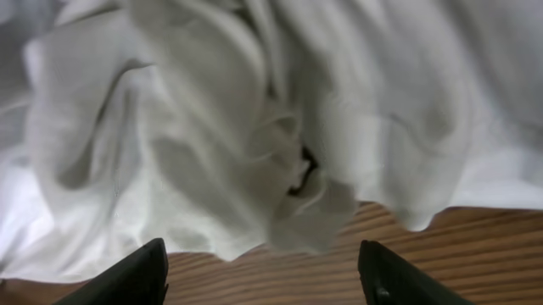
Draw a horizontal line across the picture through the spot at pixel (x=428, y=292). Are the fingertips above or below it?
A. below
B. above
B
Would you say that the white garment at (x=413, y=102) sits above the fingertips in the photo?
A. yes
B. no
A
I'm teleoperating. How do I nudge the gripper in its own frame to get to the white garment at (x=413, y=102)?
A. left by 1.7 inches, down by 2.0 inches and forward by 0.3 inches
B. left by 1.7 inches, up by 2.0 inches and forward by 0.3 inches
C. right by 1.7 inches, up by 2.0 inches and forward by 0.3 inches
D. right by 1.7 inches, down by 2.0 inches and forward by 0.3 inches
C
